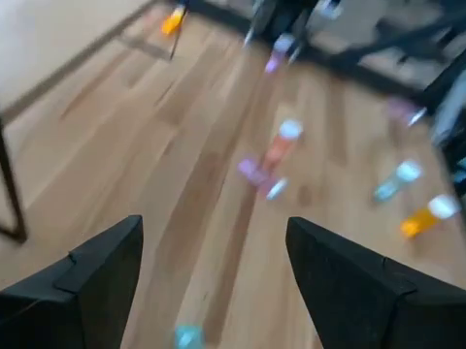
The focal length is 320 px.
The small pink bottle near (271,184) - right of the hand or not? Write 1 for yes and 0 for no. 1
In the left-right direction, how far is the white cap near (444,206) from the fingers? 307 millimetres right
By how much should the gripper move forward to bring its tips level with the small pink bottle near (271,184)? about 302 millimetres
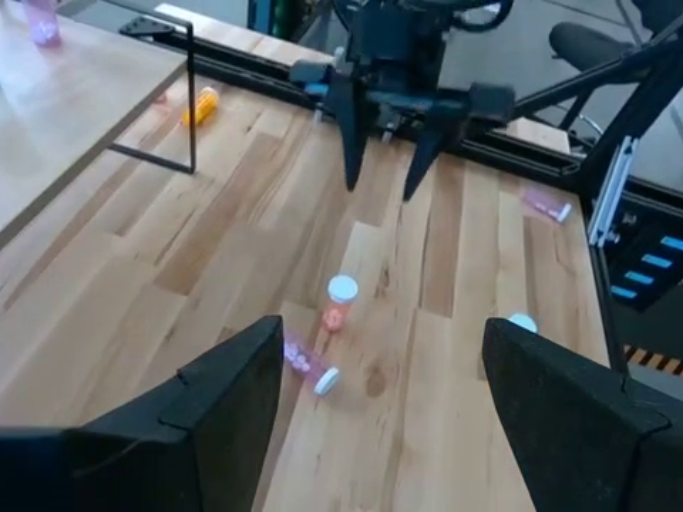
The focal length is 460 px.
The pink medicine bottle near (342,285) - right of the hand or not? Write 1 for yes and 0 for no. 0
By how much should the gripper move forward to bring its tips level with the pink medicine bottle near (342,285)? about 293 millimetres
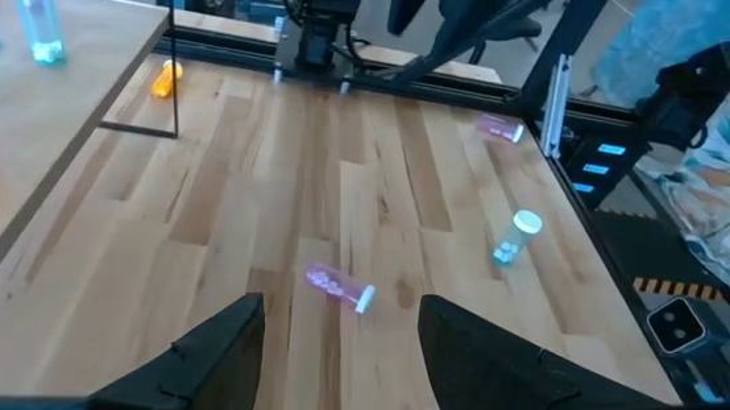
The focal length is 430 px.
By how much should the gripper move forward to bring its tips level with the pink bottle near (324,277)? about 279 millimetres
